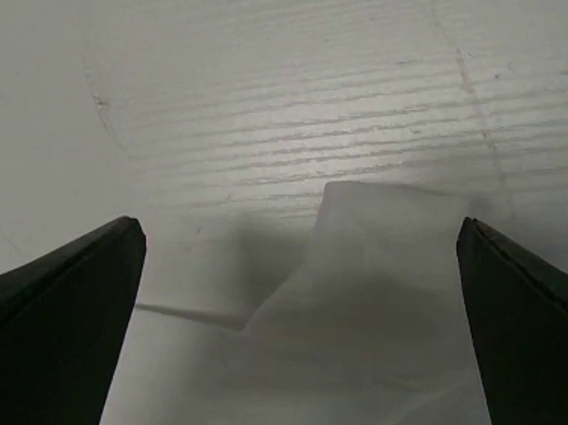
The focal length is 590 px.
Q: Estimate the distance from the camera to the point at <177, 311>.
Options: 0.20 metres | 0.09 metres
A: 0.20 metres
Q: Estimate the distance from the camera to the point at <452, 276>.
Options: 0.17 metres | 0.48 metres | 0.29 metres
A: 0.17 metres
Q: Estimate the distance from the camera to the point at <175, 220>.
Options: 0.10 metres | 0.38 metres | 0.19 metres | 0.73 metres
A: 0.19 metres
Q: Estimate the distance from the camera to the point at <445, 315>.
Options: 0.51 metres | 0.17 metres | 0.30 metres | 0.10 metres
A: 0.17 metres
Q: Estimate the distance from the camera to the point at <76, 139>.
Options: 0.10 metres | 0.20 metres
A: 0.20 metres
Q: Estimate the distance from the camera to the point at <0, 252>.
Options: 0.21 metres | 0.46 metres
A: 0.21 metres
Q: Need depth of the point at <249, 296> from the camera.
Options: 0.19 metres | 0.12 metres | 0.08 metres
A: 0.19 metres
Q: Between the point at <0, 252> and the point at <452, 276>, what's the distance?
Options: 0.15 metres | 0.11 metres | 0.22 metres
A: 0.15 metres
